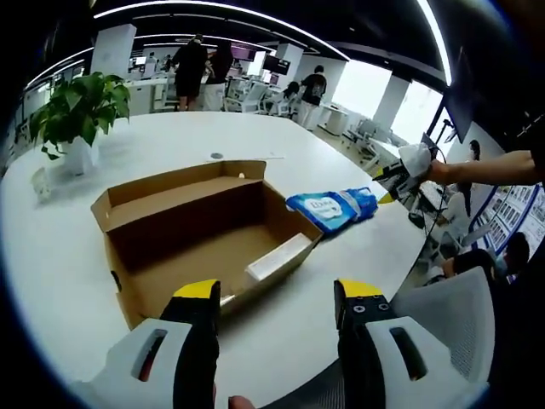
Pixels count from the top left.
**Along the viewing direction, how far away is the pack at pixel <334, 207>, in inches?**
17.4 inches

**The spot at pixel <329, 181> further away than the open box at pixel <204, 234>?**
Yes

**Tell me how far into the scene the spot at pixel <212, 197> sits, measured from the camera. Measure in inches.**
10.8 inches

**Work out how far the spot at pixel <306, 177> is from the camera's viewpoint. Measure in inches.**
23.5 inches

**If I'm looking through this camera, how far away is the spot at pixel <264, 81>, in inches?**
132.6 inches

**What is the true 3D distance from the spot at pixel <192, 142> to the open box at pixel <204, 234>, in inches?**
16.6 inches

